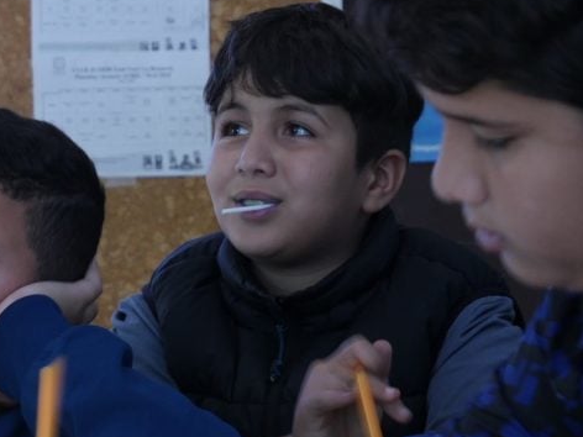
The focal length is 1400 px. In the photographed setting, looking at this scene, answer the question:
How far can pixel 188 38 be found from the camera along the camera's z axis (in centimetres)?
289

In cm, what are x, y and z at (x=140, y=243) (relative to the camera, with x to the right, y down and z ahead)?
(-31, 5, 288)

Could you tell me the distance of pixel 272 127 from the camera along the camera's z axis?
1.68 metres

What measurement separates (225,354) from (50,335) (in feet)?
1.09

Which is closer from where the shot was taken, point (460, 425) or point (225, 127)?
point (460, 425)

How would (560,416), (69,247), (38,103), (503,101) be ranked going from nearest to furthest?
(503,101)
(560,416)
(69,247)
(38,103)

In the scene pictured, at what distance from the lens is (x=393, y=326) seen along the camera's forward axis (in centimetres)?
158

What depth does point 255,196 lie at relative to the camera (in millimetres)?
1641

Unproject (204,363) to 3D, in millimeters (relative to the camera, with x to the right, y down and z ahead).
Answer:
(-99, 166, 1592)

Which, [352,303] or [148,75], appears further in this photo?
[148,75]

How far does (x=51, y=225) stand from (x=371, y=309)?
0.38 m

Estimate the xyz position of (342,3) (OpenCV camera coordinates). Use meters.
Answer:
(0.11, -0.45, 2.92)

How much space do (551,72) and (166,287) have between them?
1008 millimetres

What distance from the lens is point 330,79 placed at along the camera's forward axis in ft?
5.45

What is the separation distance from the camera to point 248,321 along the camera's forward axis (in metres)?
1.61

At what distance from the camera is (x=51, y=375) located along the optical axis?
2.73 ft

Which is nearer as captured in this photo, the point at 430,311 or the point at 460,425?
the point at 460,425

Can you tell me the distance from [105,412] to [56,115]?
1724mm

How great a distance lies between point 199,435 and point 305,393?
23 cm

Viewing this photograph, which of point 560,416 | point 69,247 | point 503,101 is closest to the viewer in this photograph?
point 503,101

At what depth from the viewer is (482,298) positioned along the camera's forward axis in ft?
5.27

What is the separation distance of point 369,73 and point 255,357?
0.38m

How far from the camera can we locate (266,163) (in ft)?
5.39
